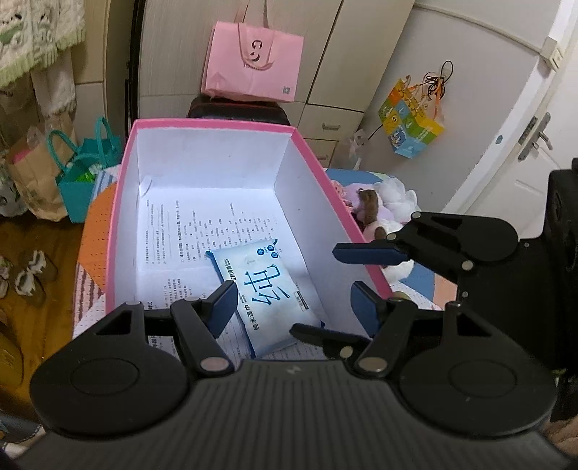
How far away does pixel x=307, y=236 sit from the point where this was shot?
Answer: 31.9 cm
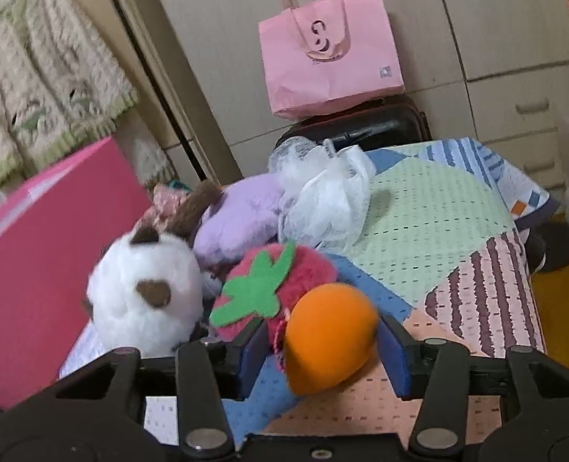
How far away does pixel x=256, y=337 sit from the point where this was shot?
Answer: 12.5 cm
